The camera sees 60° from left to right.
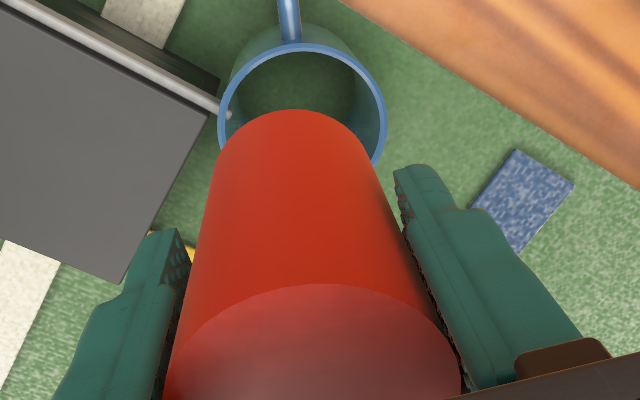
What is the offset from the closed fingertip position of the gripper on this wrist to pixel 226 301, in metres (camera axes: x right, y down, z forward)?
(-0.010, 0.006, -0.058)

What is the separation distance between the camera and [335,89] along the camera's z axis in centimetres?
36.9

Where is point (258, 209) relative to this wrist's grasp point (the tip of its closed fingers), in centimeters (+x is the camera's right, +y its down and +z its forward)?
(-0.7, -0.9, -3.2)

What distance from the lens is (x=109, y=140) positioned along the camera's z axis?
28.9cm

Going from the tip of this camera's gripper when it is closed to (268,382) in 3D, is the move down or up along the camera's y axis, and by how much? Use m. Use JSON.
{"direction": "down", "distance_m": 0.022}

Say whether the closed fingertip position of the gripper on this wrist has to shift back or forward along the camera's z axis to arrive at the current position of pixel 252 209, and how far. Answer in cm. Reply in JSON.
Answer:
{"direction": "back", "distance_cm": 3.1}

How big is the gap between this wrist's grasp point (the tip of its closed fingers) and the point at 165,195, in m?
0.172

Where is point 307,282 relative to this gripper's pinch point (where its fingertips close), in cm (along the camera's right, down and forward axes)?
(0.4, 0.2, -6.0)

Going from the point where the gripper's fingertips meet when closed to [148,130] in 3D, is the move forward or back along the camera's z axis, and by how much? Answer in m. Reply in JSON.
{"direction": "forward", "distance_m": 0.136}

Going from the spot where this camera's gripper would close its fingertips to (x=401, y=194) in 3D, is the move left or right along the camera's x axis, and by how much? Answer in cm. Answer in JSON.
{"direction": "right", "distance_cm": 2.6}

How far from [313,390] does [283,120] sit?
9.2cm

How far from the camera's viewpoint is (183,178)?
0.387 m

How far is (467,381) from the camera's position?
0.104 m

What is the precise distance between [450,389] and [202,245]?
0.062 meters

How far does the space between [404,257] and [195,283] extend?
0.043 meters

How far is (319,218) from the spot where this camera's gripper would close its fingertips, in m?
0.041

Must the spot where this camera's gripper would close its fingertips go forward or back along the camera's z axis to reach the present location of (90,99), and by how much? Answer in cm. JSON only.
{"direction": "forward", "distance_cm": 12.6}

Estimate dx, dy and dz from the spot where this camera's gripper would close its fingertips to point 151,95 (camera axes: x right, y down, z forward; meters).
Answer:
(-0.079, -0.064, 0.128)

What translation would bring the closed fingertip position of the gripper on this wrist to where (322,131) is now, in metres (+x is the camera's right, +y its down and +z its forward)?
(0.007, -0.032, 0.013)

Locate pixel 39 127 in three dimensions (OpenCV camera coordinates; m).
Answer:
(-0.143, -0.037, 0.283)
